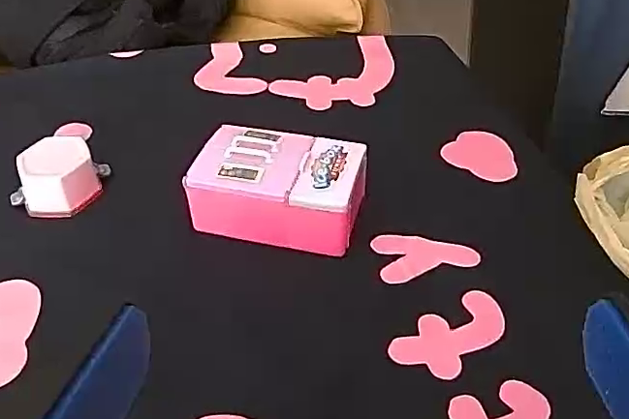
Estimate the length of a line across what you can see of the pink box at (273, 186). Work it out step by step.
True size ≈ 7.9 cm
Edge pixels: (264, 245), (282, 132)
Size in pixels = √((282 - 264)² + (245 - 132)²) = 114 px
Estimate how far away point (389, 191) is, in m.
0.45
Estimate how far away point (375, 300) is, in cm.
35.3
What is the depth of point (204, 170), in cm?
38.1
